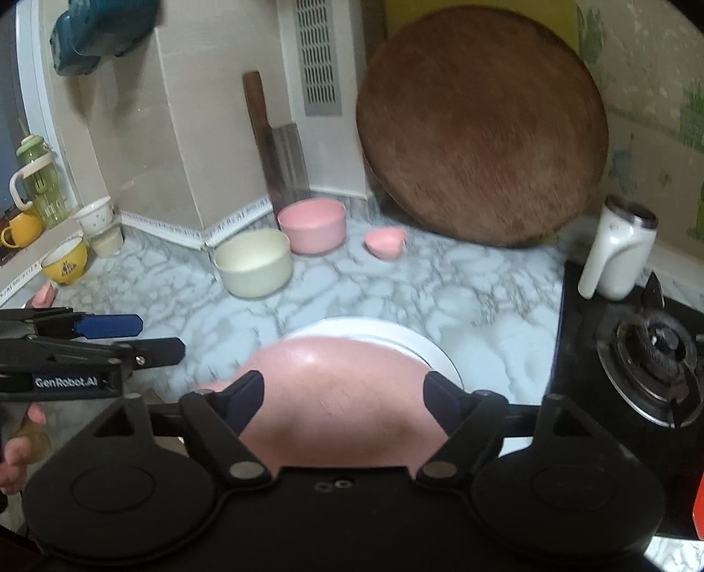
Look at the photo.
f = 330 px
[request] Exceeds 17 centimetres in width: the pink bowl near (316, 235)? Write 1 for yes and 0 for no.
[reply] 0
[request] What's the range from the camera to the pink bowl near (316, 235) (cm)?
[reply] 48.9 centimetres.
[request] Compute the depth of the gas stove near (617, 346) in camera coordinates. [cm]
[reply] 29.4 centimetres.
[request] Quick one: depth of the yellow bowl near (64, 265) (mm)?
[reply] 523 millimetres.
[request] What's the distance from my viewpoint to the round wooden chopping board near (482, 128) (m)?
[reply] 0.382 metres.
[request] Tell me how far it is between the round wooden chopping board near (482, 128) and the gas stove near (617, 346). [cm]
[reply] 33.8 centimetres.
